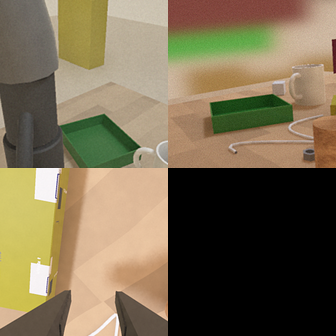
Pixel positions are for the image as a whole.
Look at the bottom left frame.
Would you say the box near (x=20, y=235) lies more than 0.2 m from where the camera is? Yes or no? No.
Camera distance of the surface at (x=12, y=173)? 0.110 m.
Is the surface at (x=142, y=268) further back in the scene than the surface at (x=45, y=232)? Yes or no? Yes.
what is distance of the surface at (x=132, y=281) to the camera 0.160 m.
Depth to the surface at (x=103, y=205), please. 0.139 m.
0.08 m: is the surface at (x=98, y=194) farther than that from the camera? Yes or no? Yes.
Guess how far the surface at (x=86, y=300) is from the lens. 0.174 m.
